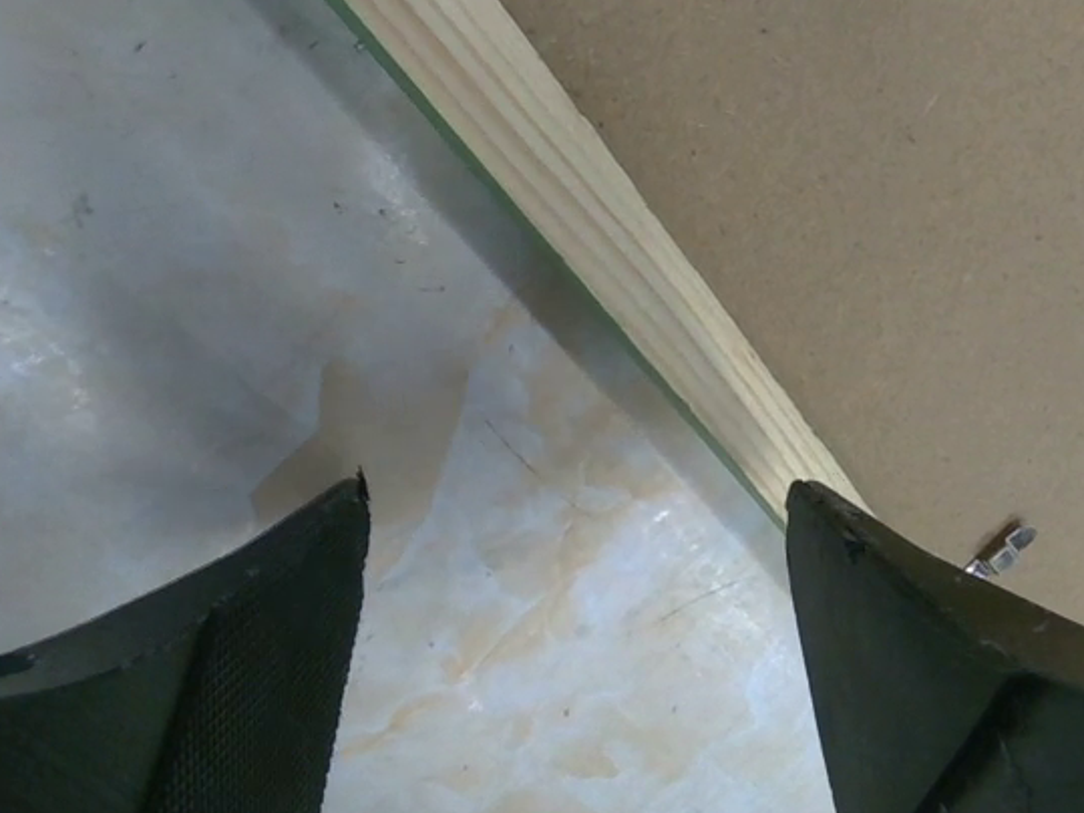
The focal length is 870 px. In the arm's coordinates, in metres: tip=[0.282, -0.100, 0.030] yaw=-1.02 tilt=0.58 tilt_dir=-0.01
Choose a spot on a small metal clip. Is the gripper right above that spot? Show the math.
Small metal clip: at (1000, 550)
Spot straight below the gripper: (548, 461)
Gap right in the picture ≈ 0.111 m
Gap up in the picture ≈ -0.039 m
Picture right, in the arm's axes = (cos(yaw), sin(yaw)) = (cos(-1.02), sin(-1.02)) = (0.523, -0.852)
Picture up, in the arm's axes = (-sin(yaw), cos(yaw)) = (0.852, 0.523)
Move = gap right × picture right + gap up × picture up = 0.111 × (0.523, -0.852) + (-0.039) × (0.852, 0.523) = (0.025, -0.115) m
New position = tip + move = (0.282, -0.100) + (0.025, -0.115) = (0.307, -0.215) m
Distance to move = √(0.025² + (-0.115)²) = 0.118 m
Lined up (within 0.02 m)? 0.118 ≥ 0.02, so no
